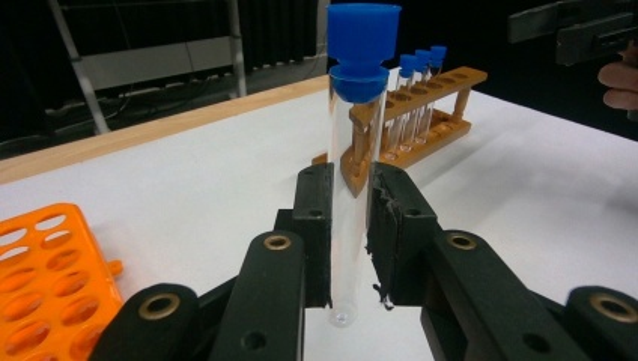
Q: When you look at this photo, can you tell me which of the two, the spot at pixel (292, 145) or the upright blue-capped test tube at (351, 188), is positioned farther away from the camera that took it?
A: The spot at pixel (292, 145).
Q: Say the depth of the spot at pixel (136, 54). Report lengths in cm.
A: 154.3cm.
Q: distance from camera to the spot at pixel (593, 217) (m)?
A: 0.330m.
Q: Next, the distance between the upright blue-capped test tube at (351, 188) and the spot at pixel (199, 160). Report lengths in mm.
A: 337mm.
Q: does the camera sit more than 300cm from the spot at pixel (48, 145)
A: No.
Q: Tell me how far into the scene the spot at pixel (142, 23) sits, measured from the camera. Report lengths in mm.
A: 1762mm.
